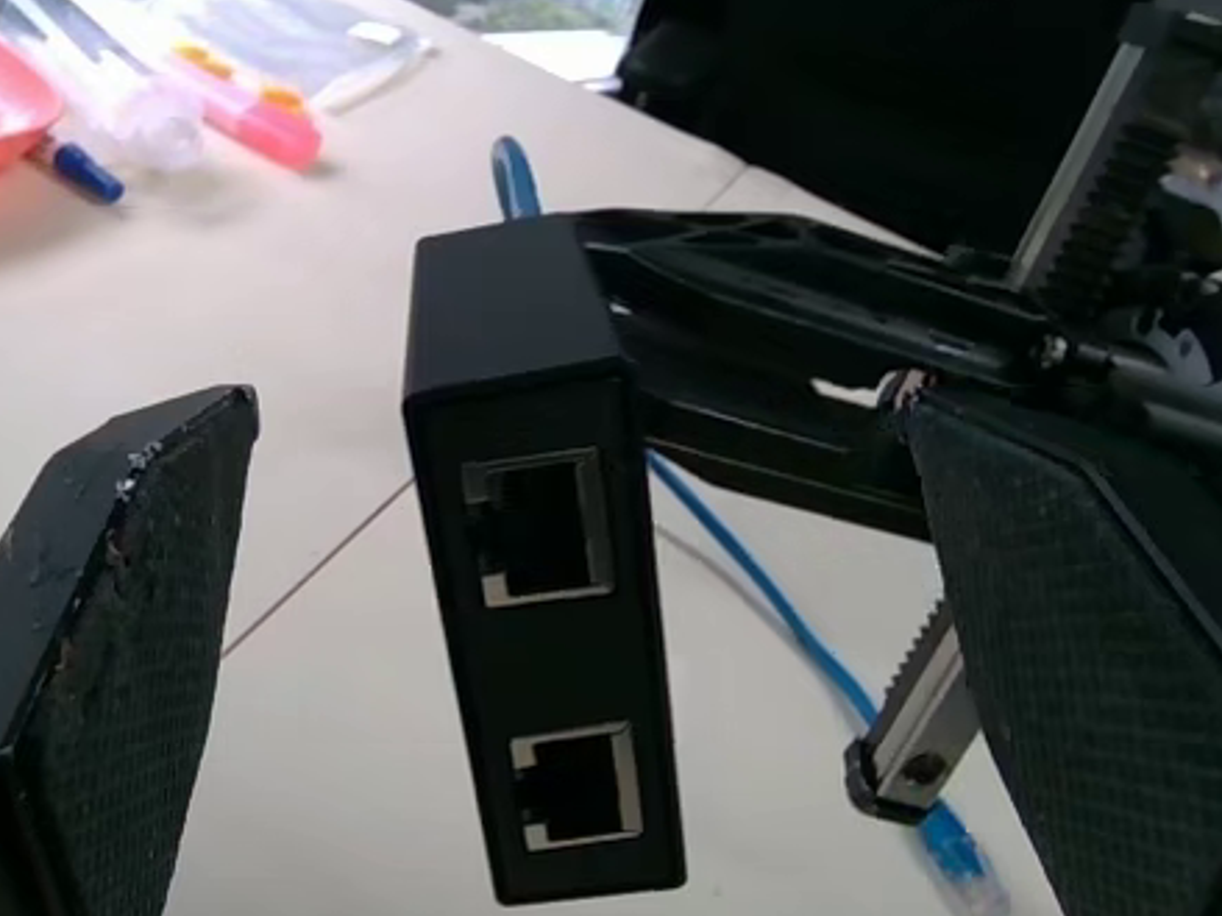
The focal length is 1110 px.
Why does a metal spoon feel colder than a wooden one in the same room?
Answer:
Metal conducts heat away from your hand faster than wood does, so it feels colder even at the same temperature.
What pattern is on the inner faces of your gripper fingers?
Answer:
A fine grid texture
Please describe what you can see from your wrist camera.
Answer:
A black box with two network-style sockets is in the middle of the view, between my two dark gripper fingers, with another black gripper-like device beside it. A blue cable with a clear plug runs over the pale tabletop. In the upper left are some blurry items, including a pink tube with orange parts and clear plastic pieces.
For my lab report, what is the width of the small black box at pixel column 533, row 597? Write numbers in words.
Answer:
nineteen millimetres
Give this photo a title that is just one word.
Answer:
Networking
